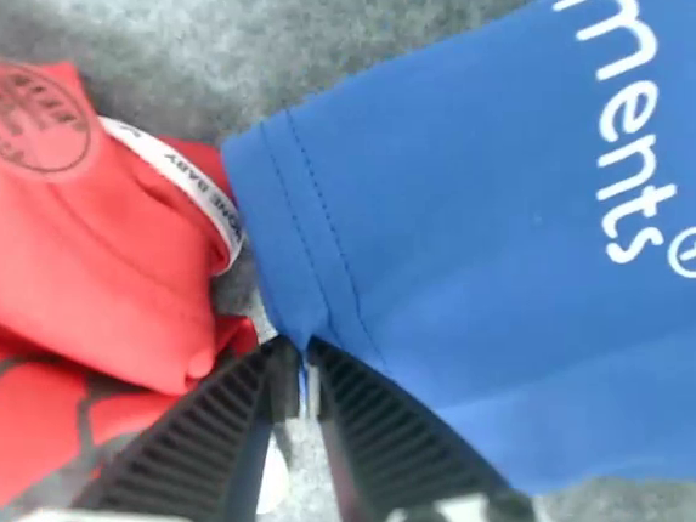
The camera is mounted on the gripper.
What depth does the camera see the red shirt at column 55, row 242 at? about 11.0 centimetres
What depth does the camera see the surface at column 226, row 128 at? about 14.8 centimetres
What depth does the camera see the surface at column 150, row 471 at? about 8.6 centimetres
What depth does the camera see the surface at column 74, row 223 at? about 11.1 centimetres
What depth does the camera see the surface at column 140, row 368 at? about 11.6 centimetres
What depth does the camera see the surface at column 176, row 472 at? about 8.6 centimetres
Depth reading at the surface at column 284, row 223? about 13.1 centimetres
